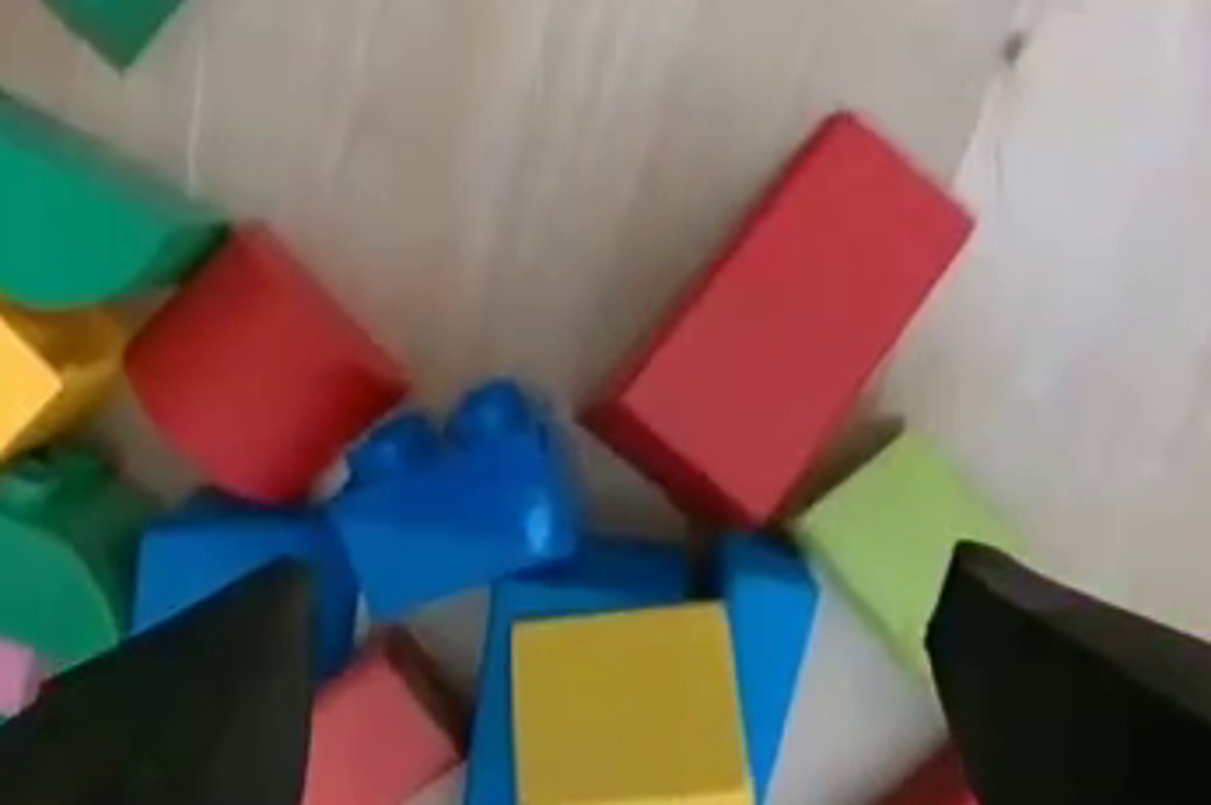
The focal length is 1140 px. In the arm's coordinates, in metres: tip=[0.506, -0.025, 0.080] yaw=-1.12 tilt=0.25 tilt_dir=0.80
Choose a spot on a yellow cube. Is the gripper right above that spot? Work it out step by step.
Yellow cube: pixel (624, 677)
Going straight down, the gripper lands at: (621, 465)
Offset right in the image ≈ 0.001 m
Offset up in the image ≈ -0.024 m
Image right, in the arm's axes = (cos(yaw), sin(yaw)) = (cos(-1.12), sin(-1.12)) = (0.436, -0.900)
Image up, in the arm's axes = (-sin(yaw), cos(yaw)) = (0.900, 0.436)
Move = offset right × image right + offset up × image up = 0.001 × (0.436, -0.900) + (-0.024) × (0.900, 0.436) = (-0.021, -0.011) m
Target = tip + move = (0.506, -0.025) + (-0.021, -0.011) = (0.485, -0.036) m
Length of the move = √((-0.021)² + (-0.011)²) = 0.024 m
Lined up (within 0.02 m)? 0.024 ≥ 0.02, so no
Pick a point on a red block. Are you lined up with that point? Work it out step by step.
Red block: pixel (726, 400)
Going straight down, the gripper lands at: (621, 465)
Offset right in the image ≈ 0.015 m
Offset up in the image ≈ 0.012 m
Image right, in the arm's axes = (cos(yaw), sin(yaw)) = (cos(-1.12), sin(-1.12)) = (0.436, -0.900)
Image up, in the arm's axes = (-sin(yaw), cos(yaw)) = (0.900, 0.436)
Move = offset right × image right + offset up × image up = 0.015 × (0.436, -0.900) + 0.012 × (0.900, 0.436) = (0.017, -0.008) m
Target = tip + move = (0.506, -0.025) + (0.017, -0.008) = (0.523, -0.033) m
Length of the move = √(0.017² + (-0.008)²) = 0.019 m
Lined up (within 0.02 m)? 0.019 < 0.02, so yes
